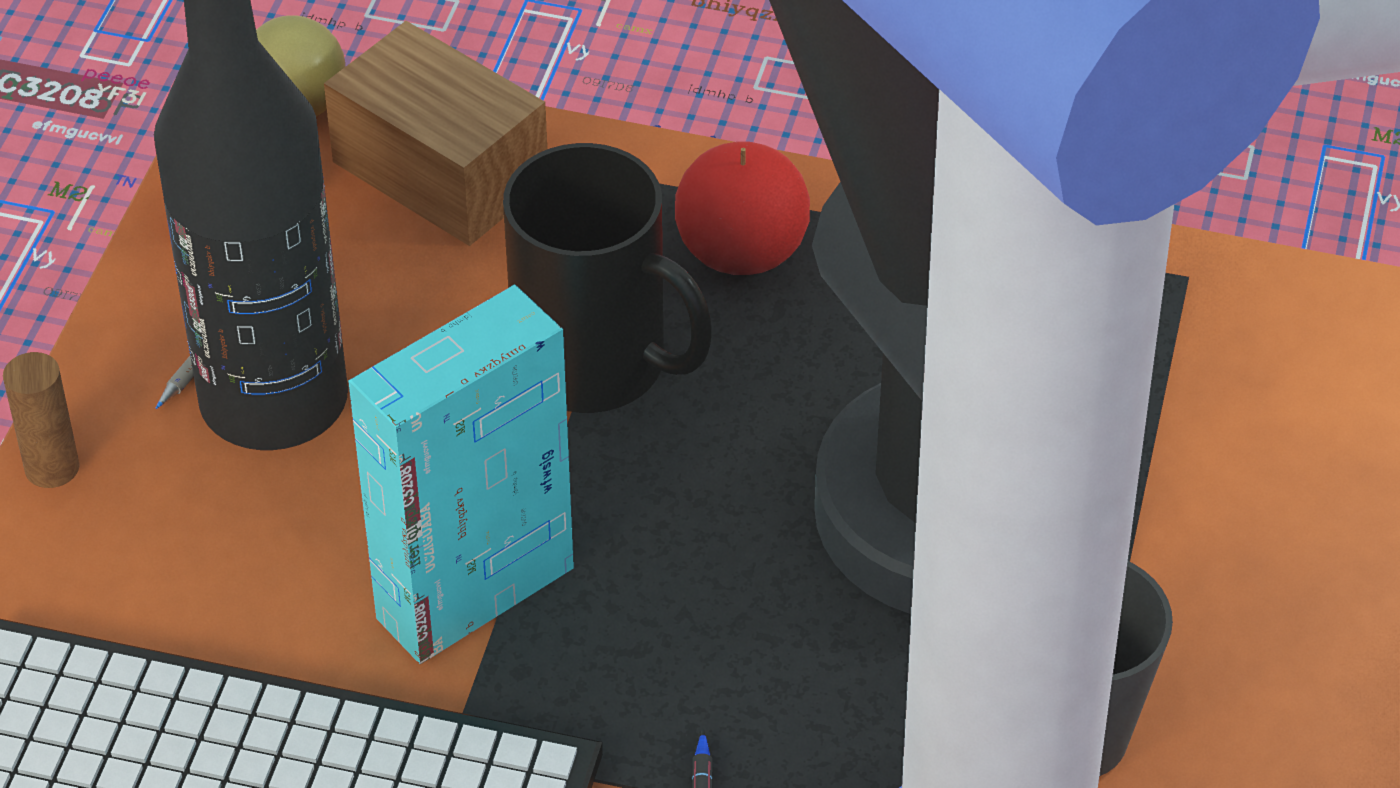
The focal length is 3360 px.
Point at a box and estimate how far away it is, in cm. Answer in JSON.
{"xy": [465, 471], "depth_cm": 151.9}
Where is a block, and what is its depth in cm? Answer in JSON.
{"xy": [433, 129], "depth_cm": 175.3}
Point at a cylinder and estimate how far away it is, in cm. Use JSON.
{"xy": [41, 419], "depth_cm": 163.0}
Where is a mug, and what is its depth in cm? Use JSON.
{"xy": [602, 283], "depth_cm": 162.8}
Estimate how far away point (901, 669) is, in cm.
159.1
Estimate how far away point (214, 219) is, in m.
1.562
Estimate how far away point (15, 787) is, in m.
1.525
